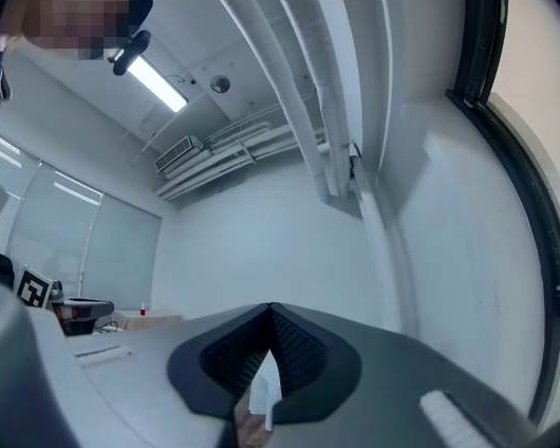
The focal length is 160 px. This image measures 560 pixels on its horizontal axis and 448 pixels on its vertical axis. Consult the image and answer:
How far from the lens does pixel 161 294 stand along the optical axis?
2.164 meters

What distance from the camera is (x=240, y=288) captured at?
5.848 feet

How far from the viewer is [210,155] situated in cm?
197.5

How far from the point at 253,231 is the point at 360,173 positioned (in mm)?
1372

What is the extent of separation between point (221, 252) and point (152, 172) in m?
2.134

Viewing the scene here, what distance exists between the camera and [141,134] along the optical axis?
194.2 centimetres

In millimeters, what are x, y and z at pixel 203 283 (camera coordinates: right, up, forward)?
(-1073, -847, 2015)

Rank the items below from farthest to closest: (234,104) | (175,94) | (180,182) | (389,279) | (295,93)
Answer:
(180,182), (234,104), (175,94), (389,279), (295,93)

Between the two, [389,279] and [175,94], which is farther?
[175,94]

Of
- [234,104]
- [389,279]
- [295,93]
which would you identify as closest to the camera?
[295,93]

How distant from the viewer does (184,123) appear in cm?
198.9

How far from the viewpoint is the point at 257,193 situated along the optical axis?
7.048ft

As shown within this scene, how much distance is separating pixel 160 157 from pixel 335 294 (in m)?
2.974

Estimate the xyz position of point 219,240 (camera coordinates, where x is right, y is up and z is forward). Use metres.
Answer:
(-0.859, -0.233, 2.144)

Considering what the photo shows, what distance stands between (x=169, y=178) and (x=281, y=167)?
186.5cm

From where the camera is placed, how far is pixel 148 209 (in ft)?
7.512

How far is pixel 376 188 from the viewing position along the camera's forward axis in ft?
4.344

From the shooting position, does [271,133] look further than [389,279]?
Yes

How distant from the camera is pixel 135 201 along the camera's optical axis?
2.076m

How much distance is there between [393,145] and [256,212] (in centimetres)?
163.6

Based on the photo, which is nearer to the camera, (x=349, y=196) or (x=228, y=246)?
(x=349, y=196)

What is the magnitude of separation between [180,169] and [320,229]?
2219 millimetres

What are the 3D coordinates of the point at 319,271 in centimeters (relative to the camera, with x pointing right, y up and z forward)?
(39.5, -46.6, 152.1)
